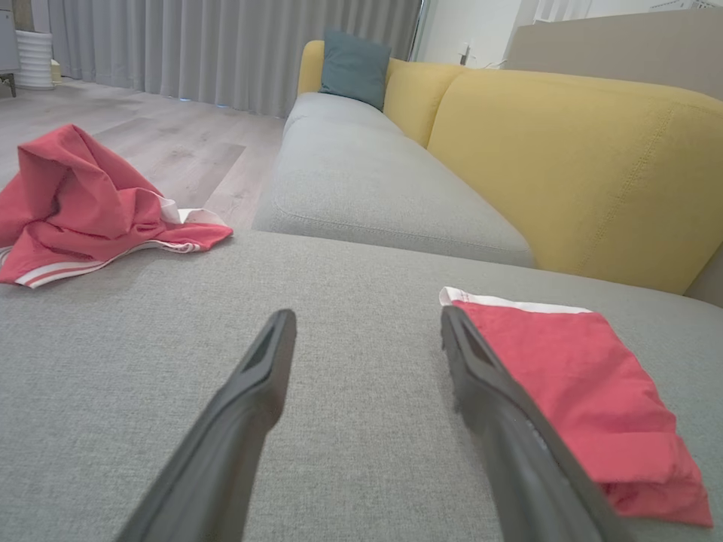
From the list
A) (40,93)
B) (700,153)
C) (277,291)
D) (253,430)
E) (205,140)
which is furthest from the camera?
(40,93)

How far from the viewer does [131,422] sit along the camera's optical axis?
204mm

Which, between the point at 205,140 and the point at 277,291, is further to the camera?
the point at 205,140

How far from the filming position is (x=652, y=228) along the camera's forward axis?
2.137 feet

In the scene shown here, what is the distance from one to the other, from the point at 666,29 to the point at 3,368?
139.4 cm

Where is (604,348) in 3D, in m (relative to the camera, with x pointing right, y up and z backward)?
(0.187, -0.060, -0.275)

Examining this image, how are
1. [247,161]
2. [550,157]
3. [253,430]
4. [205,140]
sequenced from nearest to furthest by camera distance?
[253,430] < [550,157] < [247,161] < [205,140]

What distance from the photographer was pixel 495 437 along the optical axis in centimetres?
7.0

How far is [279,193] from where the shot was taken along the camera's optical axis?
2.319 ft

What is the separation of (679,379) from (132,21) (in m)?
4.09

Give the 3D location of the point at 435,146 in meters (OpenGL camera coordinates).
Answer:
(0.306, 0.515, -1.534)

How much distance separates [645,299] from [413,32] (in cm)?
354.6

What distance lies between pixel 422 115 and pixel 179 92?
262.8 centimetres

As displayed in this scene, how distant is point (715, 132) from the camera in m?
0.58

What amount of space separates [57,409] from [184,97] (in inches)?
150.03

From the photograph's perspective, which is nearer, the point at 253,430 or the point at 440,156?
the point at 253,430

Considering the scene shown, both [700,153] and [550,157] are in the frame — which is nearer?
[700,153]

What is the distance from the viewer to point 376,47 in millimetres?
2555

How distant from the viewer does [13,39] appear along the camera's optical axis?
215.6cm

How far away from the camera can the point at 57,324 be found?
0.848ft

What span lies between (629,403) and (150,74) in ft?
13.22

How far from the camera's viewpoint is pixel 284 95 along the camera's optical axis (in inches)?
135.44

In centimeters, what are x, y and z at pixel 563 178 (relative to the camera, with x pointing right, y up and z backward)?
(41.9, 19.3, -75.8)
